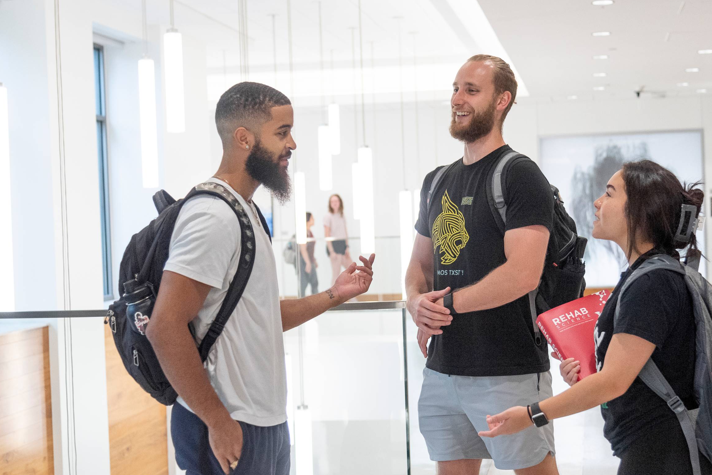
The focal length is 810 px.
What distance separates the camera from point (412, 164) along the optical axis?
15006mm

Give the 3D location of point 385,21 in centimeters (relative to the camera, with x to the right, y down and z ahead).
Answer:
(34, -246, 920)

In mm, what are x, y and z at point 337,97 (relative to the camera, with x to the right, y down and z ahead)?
(-308, -2421, 13999)

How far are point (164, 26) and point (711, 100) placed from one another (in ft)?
32.0

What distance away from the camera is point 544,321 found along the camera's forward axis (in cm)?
185

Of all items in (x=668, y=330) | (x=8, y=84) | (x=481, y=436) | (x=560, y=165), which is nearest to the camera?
(x=668, y=330)

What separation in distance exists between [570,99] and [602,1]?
7250 mm

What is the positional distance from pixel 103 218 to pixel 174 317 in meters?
6.88

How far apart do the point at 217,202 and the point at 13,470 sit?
277 cm

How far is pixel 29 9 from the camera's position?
21.4 ft

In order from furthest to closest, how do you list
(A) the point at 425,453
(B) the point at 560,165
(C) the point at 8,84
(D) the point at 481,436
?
(B) the point at 560,165 → (C) the point at 8,84 → (A) the point at 425,453 → (D) the point at 481,436

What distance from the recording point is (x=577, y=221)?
47.6ft

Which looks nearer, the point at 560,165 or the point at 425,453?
the point at 425,453

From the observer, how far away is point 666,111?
13.8 metres

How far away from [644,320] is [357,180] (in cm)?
647

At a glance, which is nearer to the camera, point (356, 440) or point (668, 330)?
point (668, 330)

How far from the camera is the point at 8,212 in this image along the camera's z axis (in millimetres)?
4273

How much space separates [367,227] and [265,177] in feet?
17.5

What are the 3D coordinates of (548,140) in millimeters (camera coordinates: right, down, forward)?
(3464, -1753, 14480)

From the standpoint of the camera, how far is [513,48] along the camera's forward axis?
897 cm

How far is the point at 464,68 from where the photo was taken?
7.06ft

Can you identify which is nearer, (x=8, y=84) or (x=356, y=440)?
(x=356, y=440)

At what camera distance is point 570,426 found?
17.0 ft
